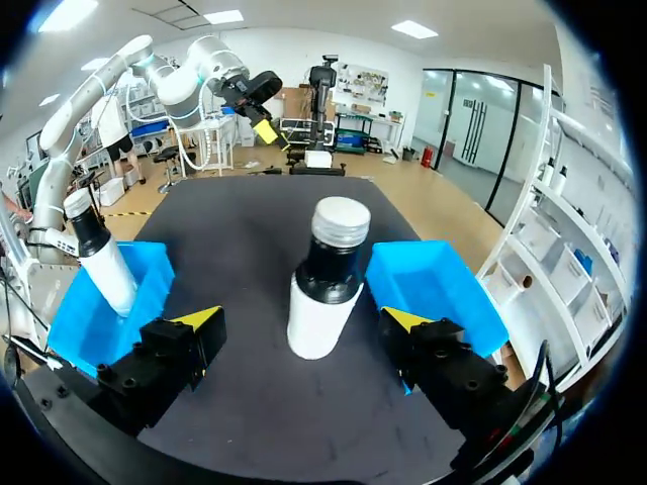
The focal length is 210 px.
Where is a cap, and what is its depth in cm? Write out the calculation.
Location: (340, 219)
Endpoints: (313, 215), (368, 229)
Apparent size = sqrt((368 - 313)^2 + (229 - 215)^2) = 57 px
Real size ≈ 3.9 cm
Depth = focal length * real size / apparent size = 210 * 3.9 / 57 = 14.4 cm
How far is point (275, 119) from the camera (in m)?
3.553
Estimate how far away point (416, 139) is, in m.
4.222
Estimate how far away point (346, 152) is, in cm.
373.1
